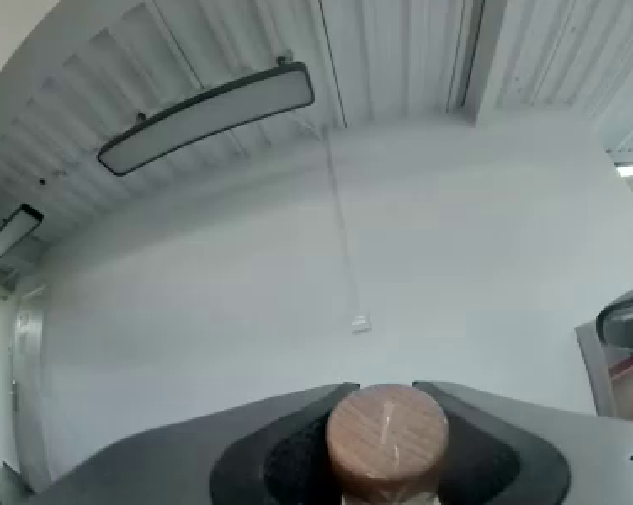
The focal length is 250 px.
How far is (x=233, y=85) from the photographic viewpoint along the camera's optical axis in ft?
3.304

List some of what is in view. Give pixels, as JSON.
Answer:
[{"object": "round wooden stopper", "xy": [388, 440]}]

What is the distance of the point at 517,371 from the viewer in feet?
2.652

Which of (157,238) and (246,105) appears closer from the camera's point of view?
(246,105)

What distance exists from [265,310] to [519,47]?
7.093 feet

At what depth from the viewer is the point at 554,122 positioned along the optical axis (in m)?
1.219

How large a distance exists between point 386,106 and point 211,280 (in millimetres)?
1520

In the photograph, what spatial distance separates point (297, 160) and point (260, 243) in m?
0.597

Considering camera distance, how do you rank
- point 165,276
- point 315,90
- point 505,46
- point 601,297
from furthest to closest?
point 165,276 → point 315,90 → point 505,46 → point 601,297

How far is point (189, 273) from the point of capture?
1.541m

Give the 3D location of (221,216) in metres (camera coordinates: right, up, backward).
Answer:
(-0.607, 0.227, -1.638)

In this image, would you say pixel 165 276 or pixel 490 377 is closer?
pixel 490 377

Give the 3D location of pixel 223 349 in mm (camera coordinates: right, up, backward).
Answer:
(-494, -489, -1287)

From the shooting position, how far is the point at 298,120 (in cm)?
155.1

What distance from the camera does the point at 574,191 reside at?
0.998 m

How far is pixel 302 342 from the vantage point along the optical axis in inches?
46.21

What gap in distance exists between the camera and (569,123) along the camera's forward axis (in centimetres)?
117.4

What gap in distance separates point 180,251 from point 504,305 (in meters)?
1.870
